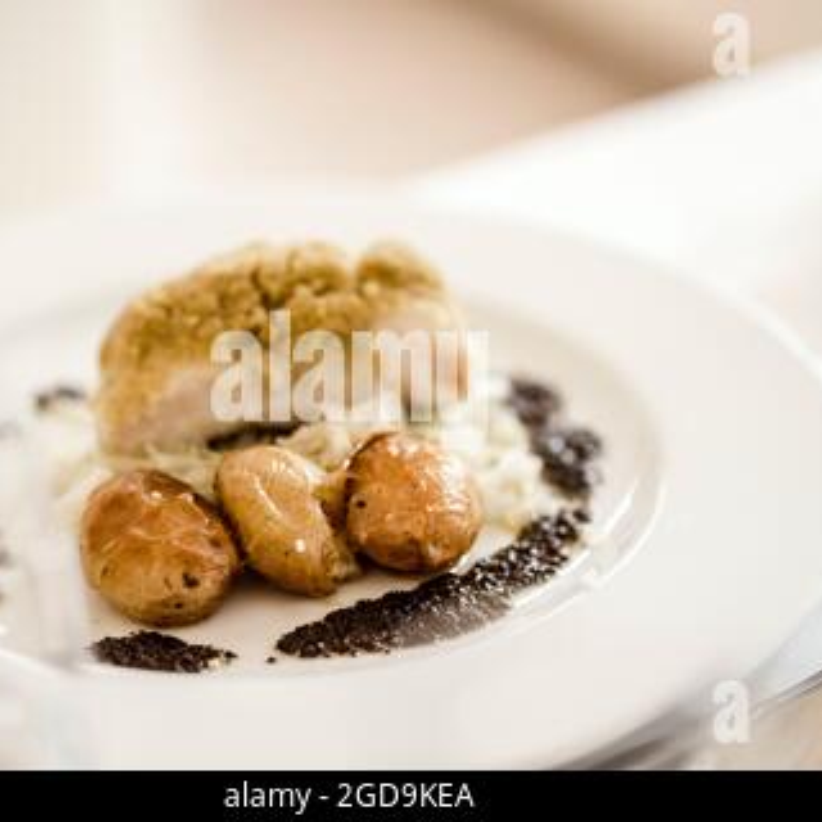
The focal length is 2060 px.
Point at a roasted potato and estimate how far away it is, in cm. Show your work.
Location: (157, 548)
Endpoints: (93, 491), (219, 604)
Size in the image = √((219 − 93)² + (604 − 491)²) = 169 px
Physical size ≈ 4.1 cm
Depth = focal length × physical size / size in the image = 2060 × 4.1 / 169 = 50.0 cm
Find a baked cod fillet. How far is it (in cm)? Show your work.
Location: (245, 301)
Endpoints: (98, 389), (430, 265)
Size in the image = √((430 − 98)² + (389 − 265)²) = 354 px
Physical size ≈ 9.7 cm
Depth = focal length × physical size / size in the image = 2060 × 9.7 / 354 = 56.4 cm
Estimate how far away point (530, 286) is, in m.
0.640
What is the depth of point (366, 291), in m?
0.568
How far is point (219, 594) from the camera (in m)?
0.502
